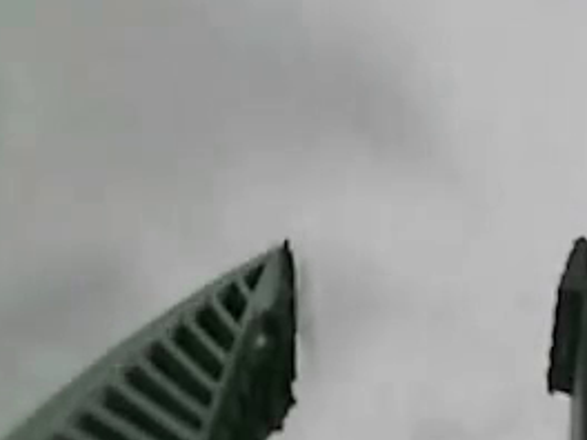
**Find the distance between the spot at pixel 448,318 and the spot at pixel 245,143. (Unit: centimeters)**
~4.3 centimetres

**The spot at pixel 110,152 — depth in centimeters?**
~15.6 centimetres

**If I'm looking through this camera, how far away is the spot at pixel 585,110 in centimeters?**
~16.3 centimetres

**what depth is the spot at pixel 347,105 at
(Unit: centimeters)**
~15.9 centimetres

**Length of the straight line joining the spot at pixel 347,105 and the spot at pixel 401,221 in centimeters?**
~2.0 centimetres

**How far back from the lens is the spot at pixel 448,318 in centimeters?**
~16.2 centimetres

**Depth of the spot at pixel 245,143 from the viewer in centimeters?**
~15.8 centimetres

